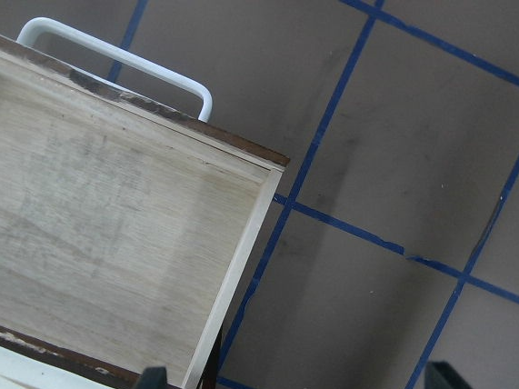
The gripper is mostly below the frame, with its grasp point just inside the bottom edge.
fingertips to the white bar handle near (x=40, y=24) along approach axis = 7.9in
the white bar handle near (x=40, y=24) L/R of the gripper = left
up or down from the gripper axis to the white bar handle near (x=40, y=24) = up
